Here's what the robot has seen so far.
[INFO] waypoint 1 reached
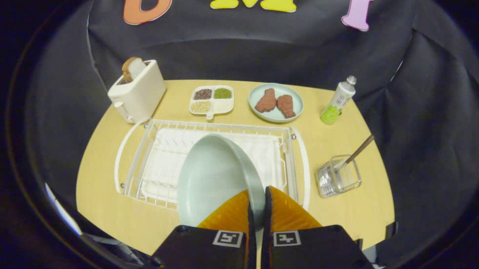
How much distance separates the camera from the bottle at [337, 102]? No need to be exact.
42 cm

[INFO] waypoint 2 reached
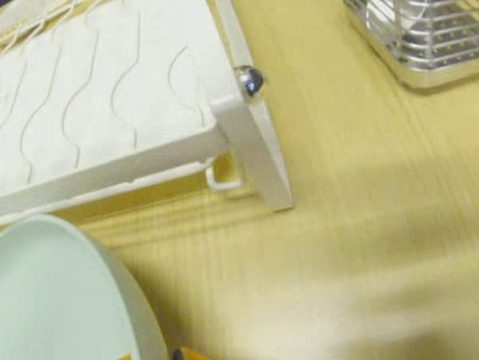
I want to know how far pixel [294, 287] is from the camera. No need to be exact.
18 cm

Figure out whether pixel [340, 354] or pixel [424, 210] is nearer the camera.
Pixel [340, 354]

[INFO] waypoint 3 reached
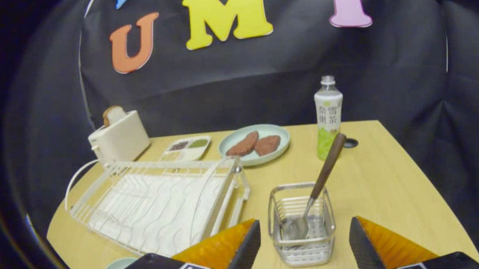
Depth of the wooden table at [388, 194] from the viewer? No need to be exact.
28 cm

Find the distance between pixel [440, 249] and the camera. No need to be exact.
13 cm

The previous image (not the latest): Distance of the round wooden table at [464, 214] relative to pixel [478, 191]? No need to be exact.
2 cm

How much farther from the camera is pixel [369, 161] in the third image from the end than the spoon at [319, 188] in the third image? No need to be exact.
18 cm

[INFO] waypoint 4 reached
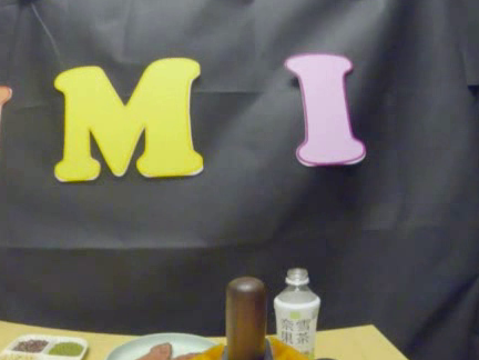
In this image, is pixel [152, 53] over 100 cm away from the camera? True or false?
False

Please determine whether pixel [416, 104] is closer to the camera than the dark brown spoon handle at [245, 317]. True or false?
False

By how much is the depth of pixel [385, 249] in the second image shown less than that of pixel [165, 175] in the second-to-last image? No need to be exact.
34 cm

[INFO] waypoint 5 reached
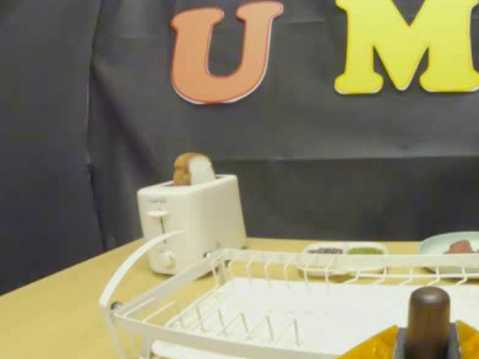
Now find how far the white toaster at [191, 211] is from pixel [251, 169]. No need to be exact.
38 cm

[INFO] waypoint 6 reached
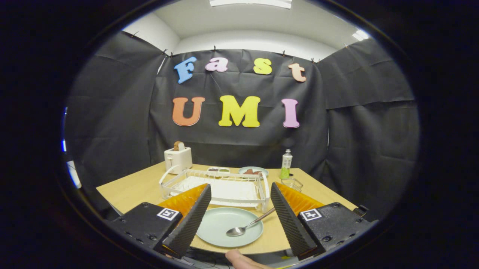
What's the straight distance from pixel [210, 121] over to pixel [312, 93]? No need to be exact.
106 cm

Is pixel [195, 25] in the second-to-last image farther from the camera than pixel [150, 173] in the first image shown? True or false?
True

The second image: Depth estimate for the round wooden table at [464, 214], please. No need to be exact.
18 cm

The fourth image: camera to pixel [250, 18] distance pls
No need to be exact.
81 cm

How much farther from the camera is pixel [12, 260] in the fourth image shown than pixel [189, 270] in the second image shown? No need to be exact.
53 cm

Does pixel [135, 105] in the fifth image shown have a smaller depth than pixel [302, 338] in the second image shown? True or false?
False

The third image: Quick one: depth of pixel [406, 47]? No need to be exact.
48 cm

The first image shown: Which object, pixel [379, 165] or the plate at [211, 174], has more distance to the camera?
Pixel [379, 165]

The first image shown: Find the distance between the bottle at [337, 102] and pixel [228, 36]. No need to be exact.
53 cm

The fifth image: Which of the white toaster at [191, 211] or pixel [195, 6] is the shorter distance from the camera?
The white toaster at [191, 211]

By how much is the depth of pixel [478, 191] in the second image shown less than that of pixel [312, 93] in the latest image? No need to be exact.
82 cm

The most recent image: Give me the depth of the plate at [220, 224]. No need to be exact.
27 cm

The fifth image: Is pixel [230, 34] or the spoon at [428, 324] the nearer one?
The spoon at [428, 324]

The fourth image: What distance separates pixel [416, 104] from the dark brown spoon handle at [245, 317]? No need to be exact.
86 cm

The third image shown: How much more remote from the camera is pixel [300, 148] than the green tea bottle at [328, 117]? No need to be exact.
16 cm

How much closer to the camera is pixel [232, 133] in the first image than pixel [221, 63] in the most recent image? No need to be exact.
49 cm

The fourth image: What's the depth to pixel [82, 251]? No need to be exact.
74 cm

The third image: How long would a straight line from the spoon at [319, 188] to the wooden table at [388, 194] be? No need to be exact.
20 cm

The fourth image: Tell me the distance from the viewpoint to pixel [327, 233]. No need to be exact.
77 cm

